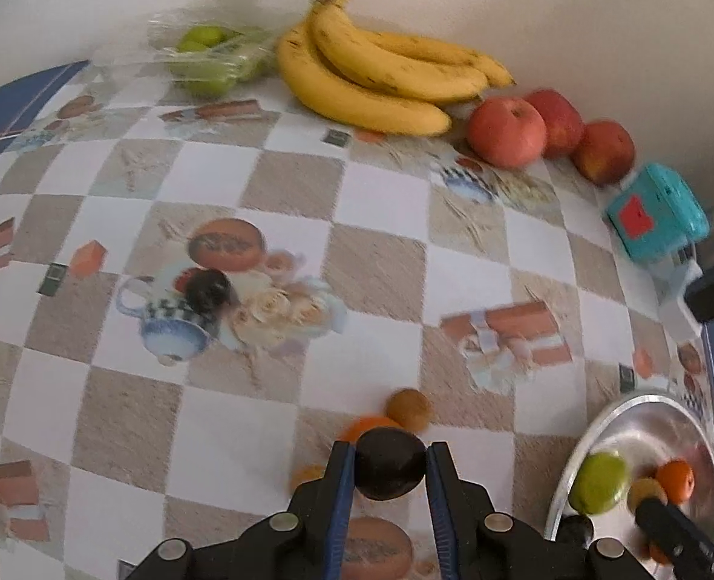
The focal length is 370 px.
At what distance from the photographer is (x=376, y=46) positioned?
0.893ft

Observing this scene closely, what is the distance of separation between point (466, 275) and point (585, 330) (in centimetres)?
11.0

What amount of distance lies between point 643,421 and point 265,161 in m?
0.36

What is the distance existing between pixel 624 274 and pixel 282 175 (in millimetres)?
321

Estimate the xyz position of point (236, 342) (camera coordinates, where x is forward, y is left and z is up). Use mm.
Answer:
(205, 69, -28)

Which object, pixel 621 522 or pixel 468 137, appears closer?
pixel 621 522

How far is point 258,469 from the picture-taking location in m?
0.17

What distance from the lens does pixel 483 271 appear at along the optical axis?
0.843 feet

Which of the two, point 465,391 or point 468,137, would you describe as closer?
point 465,391

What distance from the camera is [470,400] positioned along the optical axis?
0.692ft

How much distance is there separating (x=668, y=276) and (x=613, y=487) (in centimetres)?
29.7

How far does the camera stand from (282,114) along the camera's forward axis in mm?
304

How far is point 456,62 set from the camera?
29.6 centimetres

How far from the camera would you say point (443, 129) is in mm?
305

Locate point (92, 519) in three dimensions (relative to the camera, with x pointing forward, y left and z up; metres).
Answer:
(0.139, 0.154, -0.118)

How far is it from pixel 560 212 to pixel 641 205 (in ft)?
0.30

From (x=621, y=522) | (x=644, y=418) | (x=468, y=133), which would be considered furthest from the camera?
(x=468, y=133)

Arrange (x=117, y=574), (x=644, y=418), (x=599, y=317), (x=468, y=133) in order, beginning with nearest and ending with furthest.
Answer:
(x=117, y=574) < (x=644, y=418) < (x=599, y=317) < (x=468, y=133)

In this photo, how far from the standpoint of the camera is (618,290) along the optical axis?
28.4cm

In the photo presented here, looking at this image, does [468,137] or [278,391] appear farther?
[468,137]

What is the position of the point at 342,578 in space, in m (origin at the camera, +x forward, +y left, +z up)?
(0.151, 0.011, -0.148)

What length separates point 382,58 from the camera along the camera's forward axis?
0.877ft

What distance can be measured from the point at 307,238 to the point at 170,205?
106mm
